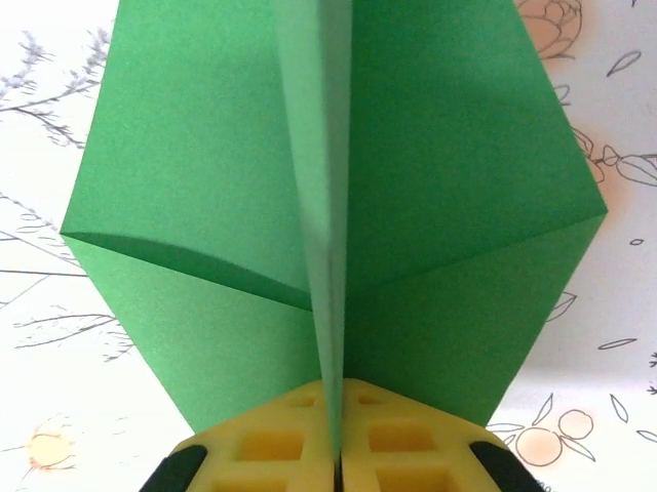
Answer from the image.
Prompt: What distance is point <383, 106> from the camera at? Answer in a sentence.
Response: The depth is 77 millimetres.

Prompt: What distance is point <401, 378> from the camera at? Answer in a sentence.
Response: The depth is 84 millimetres.

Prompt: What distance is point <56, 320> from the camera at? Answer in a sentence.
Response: The depth is 114 millimetres.

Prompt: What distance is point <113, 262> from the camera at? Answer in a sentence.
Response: The depth is 82 millimetres.

